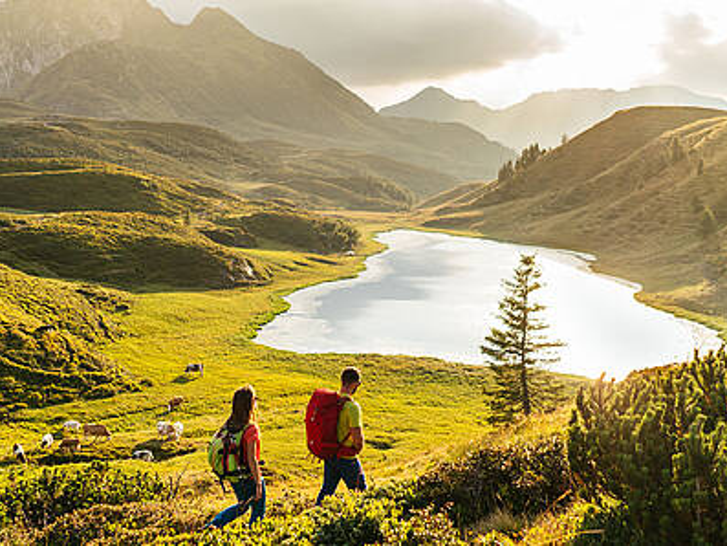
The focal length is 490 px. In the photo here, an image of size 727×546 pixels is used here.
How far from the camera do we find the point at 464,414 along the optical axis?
41.7 meters

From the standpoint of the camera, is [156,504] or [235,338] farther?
[235,338]

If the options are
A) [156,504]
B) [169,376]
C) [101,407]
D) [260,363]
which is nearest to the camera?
[156,504]

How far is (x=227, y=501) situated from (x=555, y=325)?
219ft

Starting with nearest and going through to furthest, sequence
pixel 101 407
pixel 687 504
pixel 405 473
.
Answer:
pixel 687 504, pixel 405 473, pixel 101 407

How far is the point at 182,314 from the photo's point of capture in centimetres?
7078

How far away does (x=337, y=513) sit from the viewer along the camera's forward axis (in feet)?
29.0

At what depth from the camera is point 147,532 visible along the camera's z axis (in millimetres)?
9045

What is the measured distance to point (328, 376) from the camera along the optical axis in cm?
5174

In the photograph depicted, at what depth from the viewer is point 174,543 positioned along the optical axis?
8287mm

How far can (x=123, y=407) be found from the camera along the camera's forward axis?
118ft

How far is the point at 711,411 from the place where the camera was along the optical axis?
8.87 meters

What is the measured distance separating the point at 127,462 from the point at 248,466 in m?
18.4

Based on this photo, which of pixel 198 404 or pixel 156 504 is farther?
pixel 198 404

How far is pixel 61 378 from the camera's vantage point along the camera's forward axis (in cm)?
3786

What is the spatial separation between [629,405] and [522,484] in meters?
3.04

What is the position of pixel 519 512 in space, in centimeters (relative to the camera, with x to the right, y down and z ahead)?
(310, 485, 1032)

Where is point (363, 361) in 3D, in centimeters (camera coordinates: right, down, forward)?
(-21, 1006, 5576)

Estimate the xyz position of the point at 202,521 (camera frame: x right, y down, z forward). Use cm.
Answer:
(-341, 521, 1004)

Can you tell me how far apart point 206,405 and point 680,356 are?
51.0 m

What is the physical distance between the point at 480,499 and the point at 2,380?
125ft

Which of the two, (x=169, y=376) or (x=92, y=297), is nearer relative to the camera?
(x=169, y=376)

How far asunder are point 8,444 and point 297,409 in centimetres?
1901
